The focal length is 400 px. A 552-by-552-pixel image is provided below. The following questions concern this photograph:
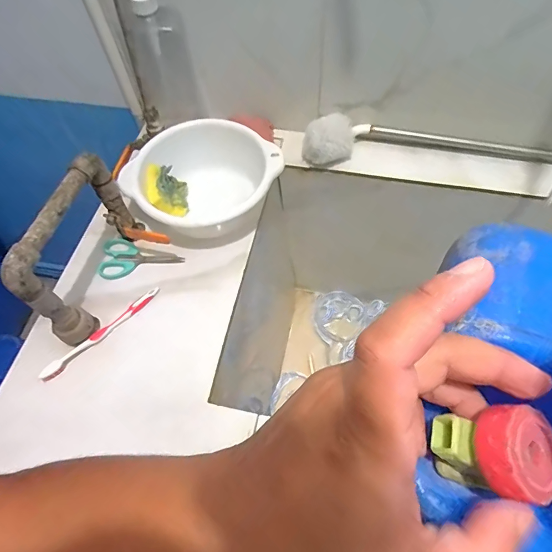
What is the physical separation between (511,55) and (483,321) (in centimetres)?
53.2

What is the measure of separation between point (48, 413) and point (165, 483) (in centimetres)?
37.3

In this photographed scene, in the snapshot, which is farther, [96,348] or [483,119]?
[483,119]

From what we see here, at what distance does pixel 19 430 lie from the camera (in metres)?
0.485

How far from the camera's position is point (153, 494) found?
0.207 metres

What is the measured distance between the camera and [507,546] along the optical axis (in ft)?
0.494

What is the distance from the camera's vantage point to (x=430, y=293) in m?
0.132

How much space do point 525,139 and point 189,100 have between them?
0.538 meters

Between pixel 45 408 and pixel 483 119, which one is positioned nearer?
pixel 45 408

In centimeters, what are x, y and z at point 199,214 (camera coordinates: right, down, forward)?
(-12.3, -9.9, 64.0)

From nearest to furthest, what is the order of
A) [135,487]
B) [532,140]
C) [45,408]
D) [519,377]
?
[519,377] < [135,487] < [45,408] < [532,140]

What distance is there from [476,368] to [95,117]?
0.948 meters

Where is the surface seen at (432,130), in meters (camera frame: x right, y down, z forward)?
(0.258, -0.240, 0.654)

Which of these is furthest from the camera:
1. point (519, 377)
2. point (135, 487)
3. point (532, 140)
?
point (532, 140)

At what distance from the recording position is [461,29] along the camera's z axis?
535 mm

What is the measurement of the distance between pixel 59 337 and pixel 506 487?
50.0 centimetres

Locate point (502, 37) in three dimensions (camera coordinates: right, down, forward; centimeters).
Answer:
(30.3, -31.8, 53.1)

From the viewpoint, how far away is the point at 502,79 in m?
0.567

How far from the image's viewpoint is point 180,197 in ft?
2.108

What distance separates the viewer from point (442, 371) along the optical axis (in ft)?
0.540

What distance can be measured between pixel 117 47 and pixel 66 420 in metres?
0.565

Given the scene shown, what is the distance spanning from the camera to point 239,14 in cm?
59.5

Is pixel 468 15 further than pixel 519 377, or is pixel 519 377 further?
pixel 468 15
